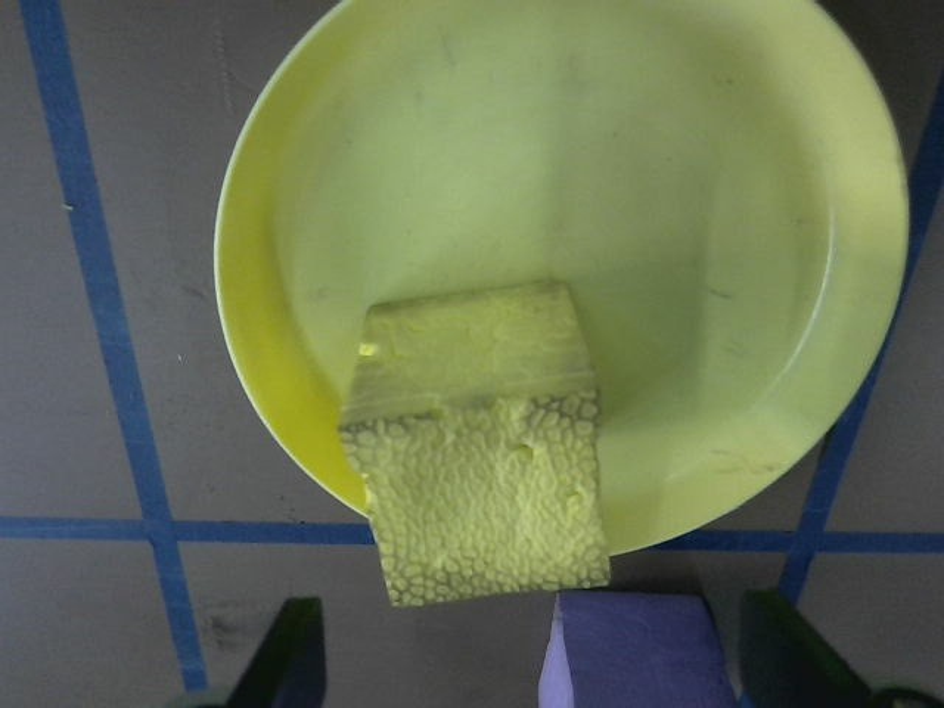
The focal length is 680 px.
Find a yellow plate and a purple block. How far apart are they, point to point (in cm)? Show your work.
Yellow plate: at (686, 161), depth: about 18.5 cm
Purple block: at (624, 649), depth: about 23.9 cm
Gap across the image: about 15.6 cm
Depth gap = 23.9 - 18.5 = 5.4 cm
Straight-line distance = sqrt(gap across the image^2 + depth gap^2) = sqrt(15.6^2 + 5.4^2) = 16.5 cm
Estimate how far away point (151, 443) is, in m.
0.23
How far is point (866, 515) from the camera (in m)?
0.25
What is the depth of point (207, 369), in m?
0.22
